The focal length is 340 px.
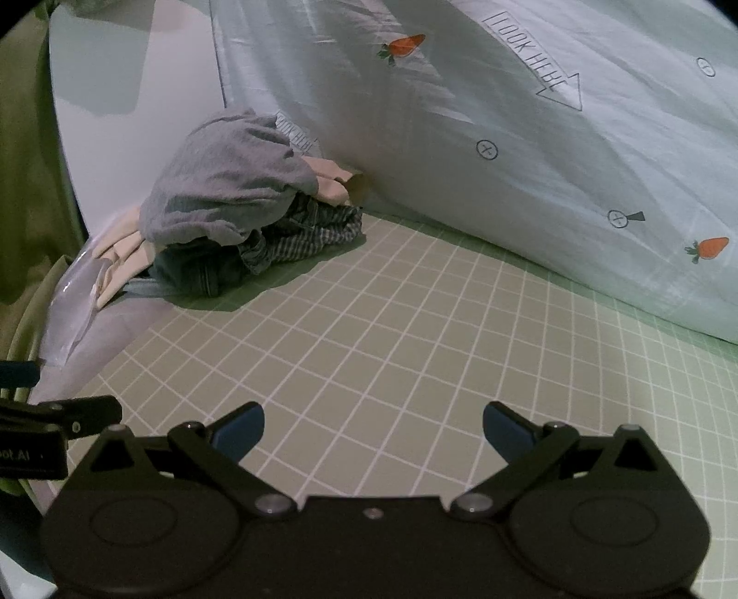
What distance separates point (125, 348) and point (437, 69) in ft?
1.749

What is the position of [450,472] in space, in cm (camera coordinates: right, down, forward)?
(5.8, 12.5, 24.9)

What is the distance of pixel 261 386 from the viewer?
311 mm

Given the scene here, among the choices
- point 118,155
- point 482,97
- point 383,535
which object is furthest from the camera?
point 118,155

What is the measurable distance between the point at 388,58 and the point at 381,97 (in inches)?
2.68

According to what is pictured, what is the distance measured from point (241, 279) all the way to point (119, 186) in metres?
0.363

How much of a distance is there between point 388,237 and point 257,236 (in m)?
0.220

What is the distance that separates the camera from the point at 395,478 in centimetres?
24.6

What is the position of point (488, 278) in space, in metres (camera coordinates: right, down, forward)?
(0.156, -0.054, 0.462)

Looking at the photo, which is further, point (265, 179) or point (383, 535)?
point (265, 179)

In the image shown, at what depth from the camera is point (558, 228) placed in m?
0.412

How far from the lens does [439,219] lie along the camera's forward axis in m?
0.557

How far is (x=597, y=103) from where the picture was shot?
26.5 cm

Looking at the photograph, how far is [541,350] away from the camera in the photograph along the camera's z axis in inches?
13.94

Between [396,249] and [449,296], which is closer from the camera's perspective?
[449,296]

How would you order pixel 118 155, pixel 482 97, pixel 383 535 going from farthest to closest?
pixel 118 155 > pixel 482 97 > pixel 383 535

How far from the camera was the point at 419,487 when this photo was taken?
240 millimetres

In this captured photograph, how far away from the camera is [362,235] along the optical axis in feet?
1.824

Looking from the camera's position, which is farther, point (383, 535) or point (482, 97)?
point (482, 97)

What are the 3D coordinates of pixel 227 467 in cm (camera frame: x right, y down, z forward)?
(-3.3, 3.3, 6.4)

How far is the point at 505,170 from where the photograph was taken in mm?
401

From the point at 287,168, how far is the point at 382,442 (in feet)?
1.145

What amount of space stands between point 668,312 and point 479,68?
43.7 cm
